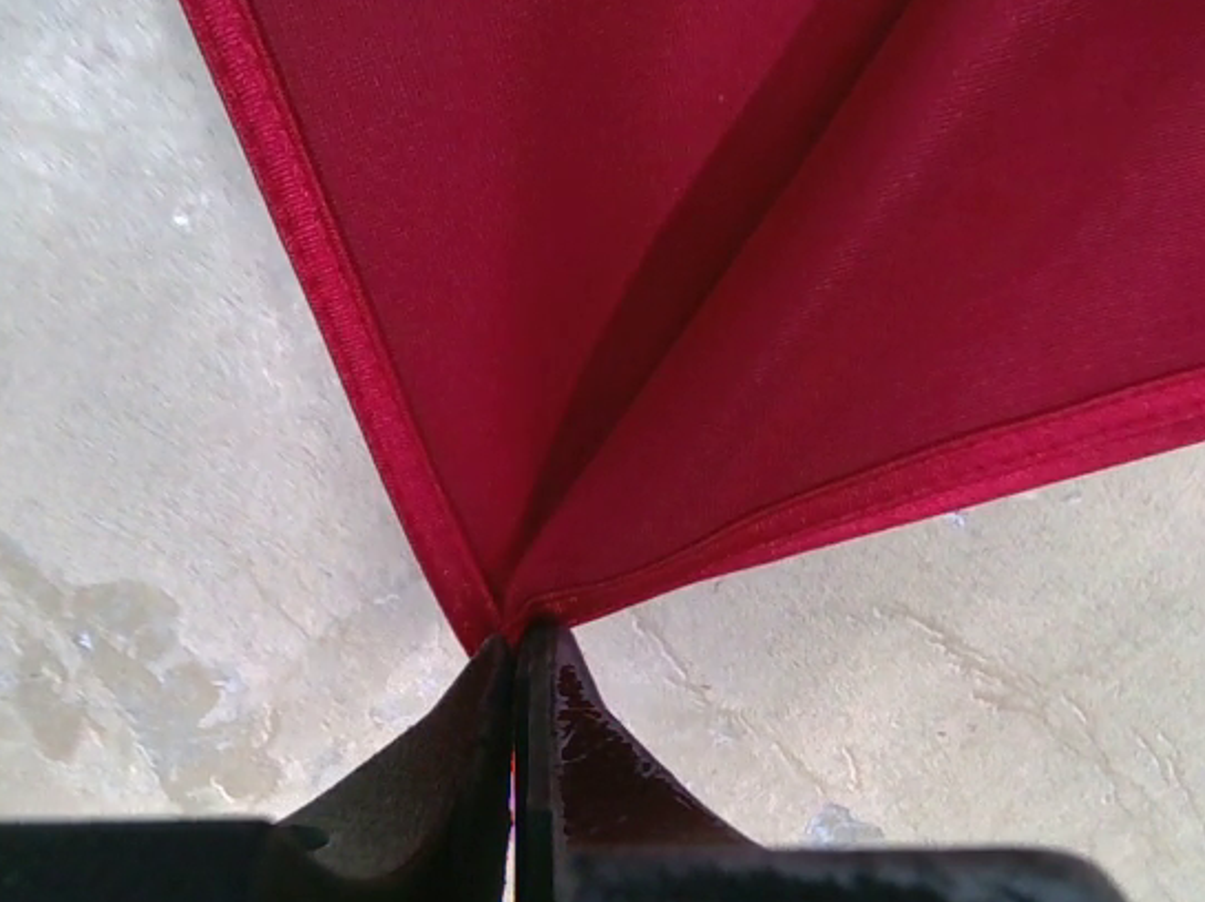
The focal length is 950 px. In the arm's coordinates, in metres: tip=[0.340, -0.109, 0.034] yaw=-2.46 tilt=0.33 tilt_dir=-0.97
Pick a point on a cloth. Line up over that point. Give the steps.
Cloth: pixel (805, 242)
Where the gripper would land: (534, 570)
Error right in the image ≈ 0.041 m
Error up in the image ≈ 0.057 m
Image right, in the arm's axes = (cos(yaw), sin(yaw)) = (cos(-2.46), sin(-2.46)) = (-0.777, -0.630)
Image up, in the arm's axes = (-sin(yaw), cos(yaw)) = (0.630, -0.777)
Move = error right * image right + error up * image up = 0.041 * (-0.777, -0.630) + 0.057 * (0.630, -0.777) = (0.004, -0.070) m
Goal = tip + move = (0.340, -0.109) + (0.004, -0.070) = (0.344, -0.179) m
Length of the move = sqrt(0.004^2 + (-0.070)^2) = 0.070 m
Lined up before moving (within 0.02 m)? 0.070 >= 0.02, so no
